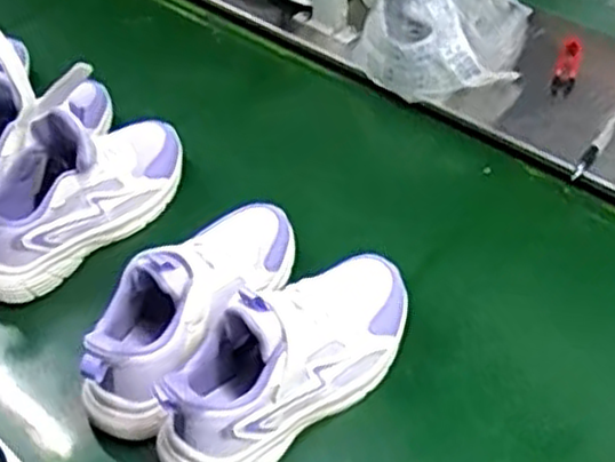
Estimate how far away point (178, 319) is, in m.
0.669
